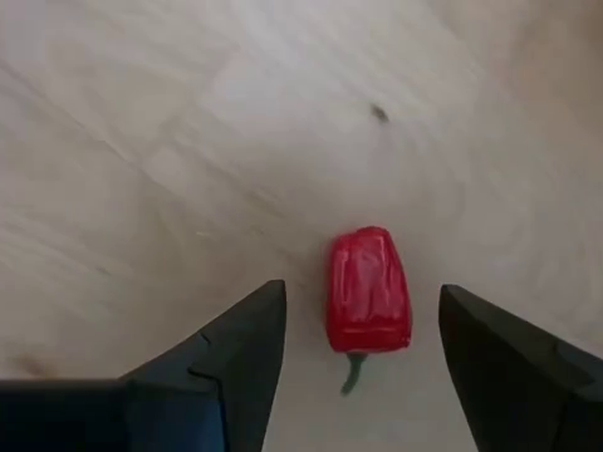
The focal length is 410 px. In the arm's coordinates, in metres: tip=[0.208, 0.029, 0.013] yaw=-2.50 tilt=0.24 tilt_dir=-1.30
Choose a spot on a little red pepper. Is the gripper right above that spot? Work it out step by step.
Little red pepper: pixel (369, 300)
Going straight down, the gripper lands at: (368, 298)
Error right in the image ≈ 0.000 m
Error up in the image ≈ 0.000 m
Image right, in the arm's axes = (cos(yaw), sin(yaw)) = (cos(-2.50), sin(-2.50)) = (-0.801, -0.598)
Image up, in the arm's axes = (-sin(yaw), cos(yaw)) = (0.598, -0.801)
Move = error right × image right + error up × image up = 0.000 × (-0.801, -0.598) + 0.000 × (0.598, -0.801) = (0.000, 0.000) m
New position = tip + move = (0.208, 0.029) + (0.000, 0.000) = (0.208, 0.029) m
Distance to move = √(0.000² + 0.000²) = 0.000 m
Lined up (within 0.02 m)? 0.000 < 0.02, so yes
